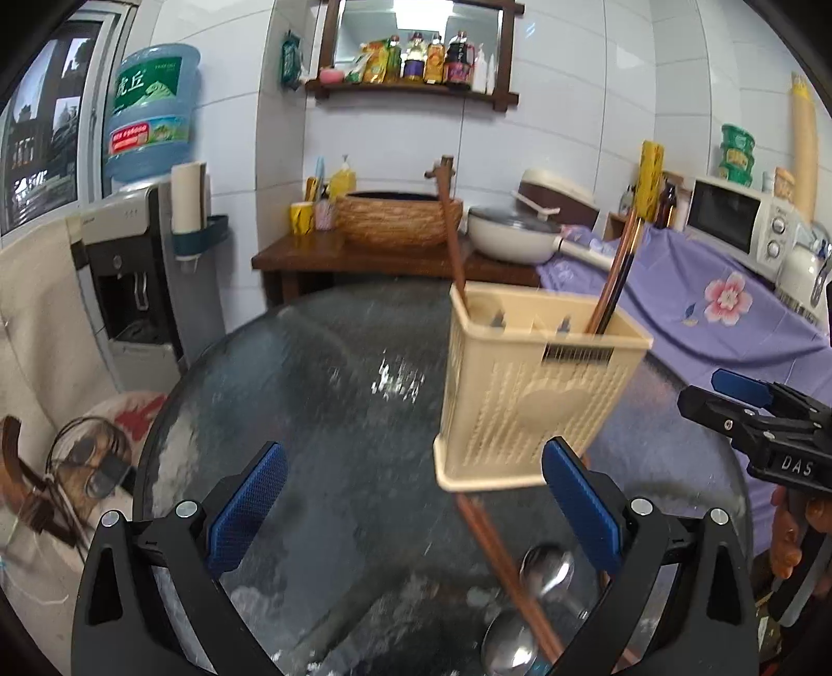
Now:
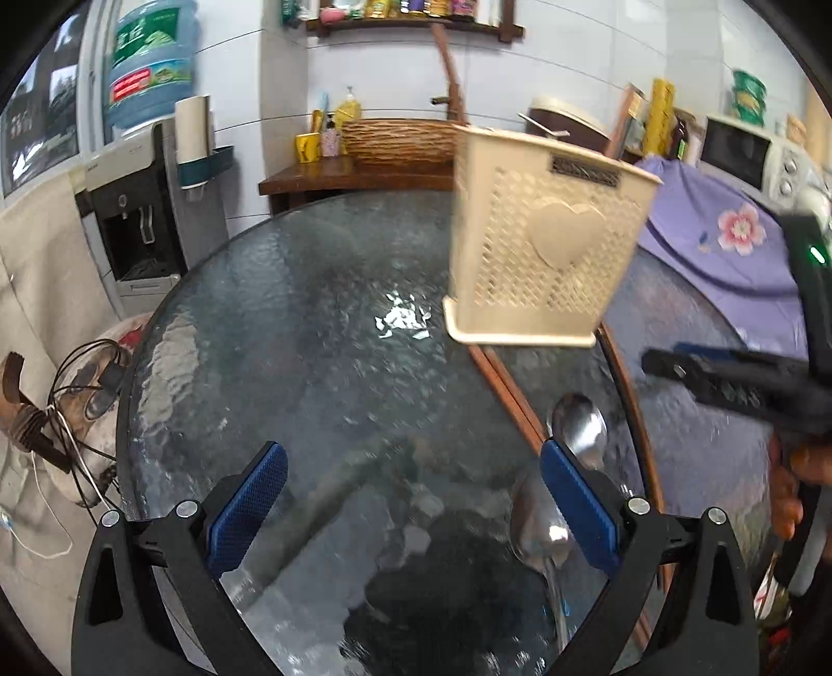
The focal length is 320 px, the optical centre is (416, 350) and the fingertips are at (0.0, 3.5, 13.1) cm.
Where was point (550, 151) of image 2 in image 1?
[544, 345]
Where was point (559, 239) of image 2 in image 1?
[545, 412]
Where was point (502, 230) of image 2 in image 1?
[492, 408]
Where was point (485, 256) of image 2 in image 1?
[476, 428]
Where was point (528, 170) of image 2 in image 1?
[521, 361]
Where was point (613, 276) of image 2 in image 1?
[596, 424]
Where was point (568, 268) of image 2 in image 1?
[554, 428]
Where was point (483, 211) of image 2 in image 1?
[477, 393]
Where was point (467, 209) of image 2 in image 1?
[461, 386]
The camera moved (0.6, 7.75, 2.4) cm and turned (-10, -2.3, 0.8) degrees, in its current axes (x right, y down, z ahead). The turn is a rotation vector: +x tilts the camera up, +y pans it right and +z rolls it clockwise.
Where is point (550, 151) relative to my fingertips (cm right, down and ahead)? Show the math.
In image 1: (544, 345)
Lens distortion: too large to triangulate
Depth by eye ≈ 14.6 cm
Right of the camera ≈ 7.8 cm
Down from the camera ≈ -11.4 cm
From the fingertips = (right, down, depth) - fingertips = (7.8, -11.4, 14.6) - (0.0, 3.5, 13.1) = (7.8, -14.9, 1.5) cm
If I closed now, would that point be between the fingertips? no
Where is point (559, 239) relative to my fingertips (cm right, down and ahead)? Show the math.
In image 1: (545, 412)
Lens distortion: too large to triangulate
Depth by eye ≈ 18.6 cm
Right of the camera ≈ 9.4 cm
Down from the camera ≈ -7.2 cm
From the fingertips = (right, down, depth) - fingertips = (9.4, -7.2, 18.6) - (0.0, 3.5, 13.1) = (9.4, -10.7, 5.5) cm
If I closed now, would that point be between the fingertips? no
